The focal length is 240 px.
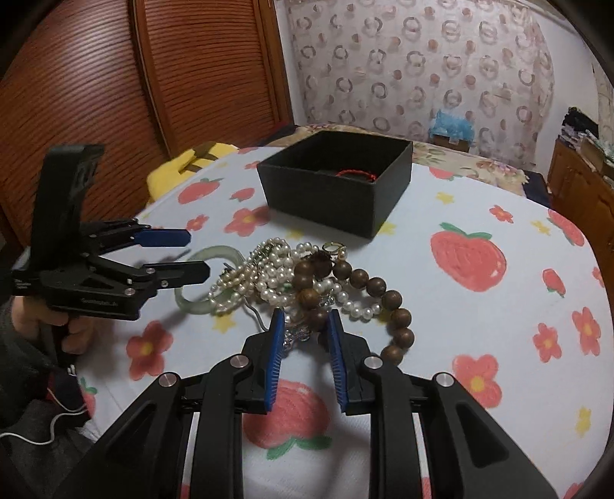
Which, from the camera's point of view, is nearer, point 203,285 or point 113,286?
point 113,286

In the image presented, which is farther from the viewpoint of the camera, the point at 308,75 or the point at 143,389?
the point at 308,75

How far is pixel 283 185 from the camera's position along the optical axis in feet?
0.74

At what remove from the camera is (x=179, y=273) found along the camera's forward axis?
5.99 inches

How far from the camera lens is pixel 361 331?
0.15m

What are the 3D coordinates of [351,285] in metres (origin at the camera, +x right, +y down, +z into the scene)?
(0.033, 0.019, 0.171)

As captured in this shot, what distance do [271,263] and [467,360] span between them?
6.26 inches

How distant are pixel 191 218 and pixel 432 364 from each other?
1.010 feet

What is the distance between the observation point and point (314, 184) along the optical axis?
19.8cm

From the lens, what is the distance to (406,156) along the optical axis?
0.710 ft

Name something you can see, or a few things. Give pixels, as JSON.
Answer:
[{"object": "gold ring", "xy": [334, 249]}, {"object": "brown wooden bead bracelet", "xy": [368, 288]}]

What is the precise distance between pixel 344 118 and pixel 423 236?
2157 millimetres

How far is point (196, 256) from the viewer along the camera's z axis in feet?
0.74

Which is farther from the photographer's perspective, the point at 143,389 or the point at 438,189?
the point at 438,189

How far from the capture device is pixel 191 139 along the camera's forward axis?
0.82m

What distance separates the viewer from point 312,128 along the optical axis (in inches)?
51.12

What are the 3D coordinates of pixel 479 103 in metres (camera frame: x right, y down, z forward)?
(1.373, -1.229, 1.166)

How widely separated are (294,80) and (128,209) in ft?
6.49
